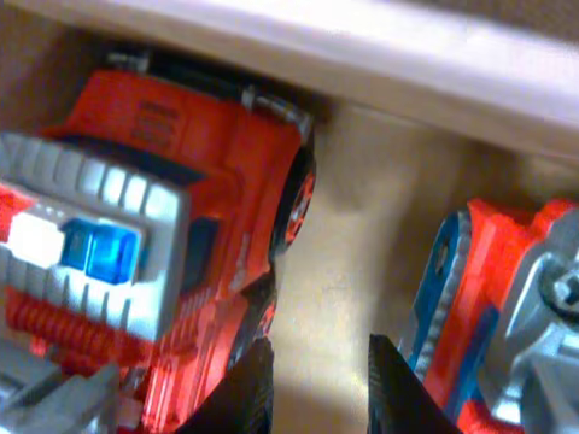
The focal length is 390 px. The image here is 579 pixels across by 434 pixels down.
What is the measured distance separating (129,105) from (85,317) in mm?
48

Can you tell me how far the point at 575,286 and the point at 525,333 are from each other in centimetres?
1.4

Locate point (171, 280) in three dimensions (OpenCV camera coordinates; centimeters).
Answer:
(-2.2, 1.2, 7.6)

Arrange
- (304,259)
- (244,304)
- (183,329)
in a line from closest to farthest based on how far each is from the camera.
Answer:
(183,329)
(244,304)
(304,259)

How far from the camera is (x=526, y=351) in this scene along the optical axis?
0.076 metres

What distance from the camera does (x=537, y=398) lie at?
0.237ft

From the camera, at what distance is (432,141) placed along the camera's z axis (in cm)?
11.8

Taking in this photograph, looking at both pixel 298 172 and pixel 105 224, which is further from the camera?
pixel 298 172

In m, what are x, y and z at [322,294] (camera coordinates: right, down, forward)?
(0.012, 0.027, 0.137)

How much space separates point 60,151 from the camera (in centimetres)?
7.3

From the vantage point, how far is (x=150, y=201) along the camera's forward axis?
73 mm

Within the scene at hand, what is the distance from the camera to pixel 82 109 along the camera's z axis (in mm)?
93

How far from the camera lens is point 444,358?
0.095 metres

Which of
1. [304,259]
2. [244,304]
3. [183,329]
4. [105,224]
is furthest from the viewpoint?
[304,259]

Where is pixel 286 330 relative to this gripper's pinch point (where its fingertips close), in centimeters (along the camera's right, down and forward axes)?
(-0.6, 0.7, 4.8)

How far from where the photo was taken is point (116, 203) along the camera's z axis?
0.073 meters

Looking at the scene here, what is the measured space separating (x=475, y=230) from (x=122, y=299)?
79 mm

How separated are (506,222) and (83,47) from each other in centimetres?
14.6

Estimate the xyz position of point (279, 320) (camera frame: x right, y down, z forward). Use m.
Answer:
(-0.004, 0.037, 0.143)

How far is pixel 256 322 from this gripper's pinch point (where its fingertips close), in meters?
0.030

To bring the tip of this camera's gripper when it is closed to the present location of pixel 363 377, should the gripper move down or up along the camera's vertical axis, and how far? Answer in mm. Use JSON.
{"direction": "down", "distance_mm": 24}

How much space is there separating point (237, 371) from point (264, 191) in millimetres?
44

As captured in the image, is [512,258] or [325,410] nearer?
[512,258]

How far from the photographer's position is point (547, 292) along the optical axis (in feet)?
0.253

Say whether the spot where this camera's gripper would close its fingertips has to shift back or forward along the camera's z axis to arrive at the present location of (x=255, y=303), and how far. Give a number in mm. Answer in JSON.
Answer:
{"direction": "forward", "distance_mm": 24}

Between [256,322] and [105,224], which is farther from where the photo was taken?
[256,322]

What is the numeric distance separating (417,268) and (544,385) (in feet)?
0.189
